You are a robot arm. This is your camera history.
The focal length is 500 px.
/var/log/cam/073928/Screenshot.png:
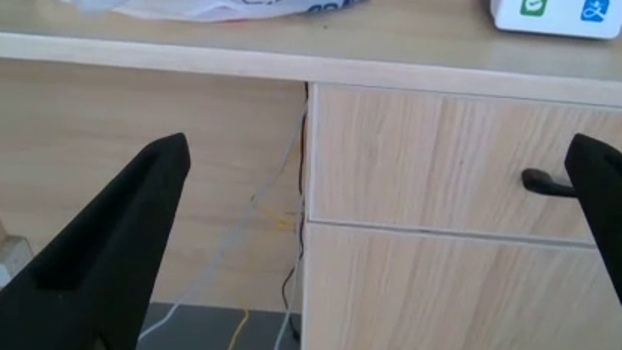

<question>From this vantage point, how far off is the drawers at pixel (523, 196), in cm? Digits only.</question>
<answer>38.0</answer>
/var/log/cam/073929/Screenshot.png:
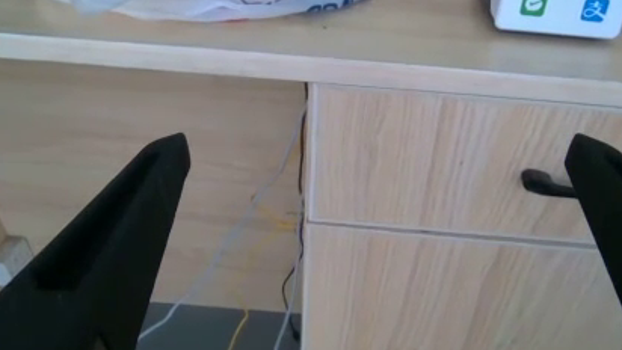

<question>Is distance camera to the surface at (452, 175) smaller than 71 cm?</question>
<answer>Yes.</answer>
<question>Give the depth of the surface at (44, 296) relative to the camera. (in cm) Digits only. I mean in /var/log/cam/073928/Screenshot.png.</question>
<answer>8.1</answer>
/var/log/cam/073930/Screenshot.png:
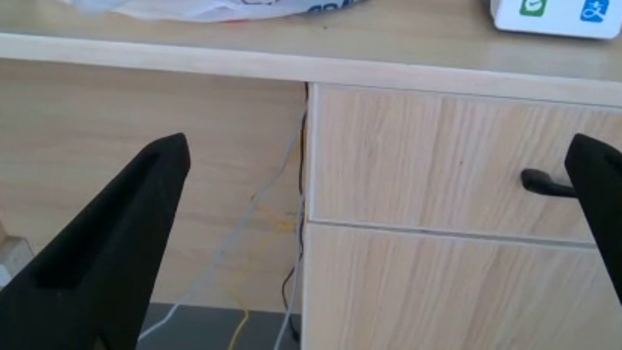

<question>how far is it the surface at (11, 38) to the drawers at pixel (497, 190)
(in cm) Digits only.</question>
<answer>35.9</answer>
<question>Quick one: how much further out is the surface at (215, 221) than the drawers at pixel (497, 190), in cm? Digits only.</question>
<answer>68.0</answer>
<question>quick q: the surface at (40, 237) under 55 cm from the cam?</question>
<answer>No.</answer>
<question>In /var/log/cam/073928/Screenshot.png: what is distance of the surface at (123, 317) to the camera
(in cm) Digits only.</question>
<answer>9.4</answer>
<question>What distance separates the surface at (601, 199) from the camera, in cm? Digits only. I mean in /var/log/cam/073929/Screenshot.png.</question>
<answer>11.0</answer>
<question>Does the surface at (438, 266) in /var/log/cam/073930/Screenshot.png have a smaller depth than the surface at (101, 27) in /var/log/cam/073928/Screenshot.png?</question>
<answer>No.</answer>
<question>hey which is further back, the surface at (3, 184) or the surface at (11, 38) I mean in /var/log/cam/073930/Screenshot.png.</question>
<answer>surface at (3, 184)</answer>
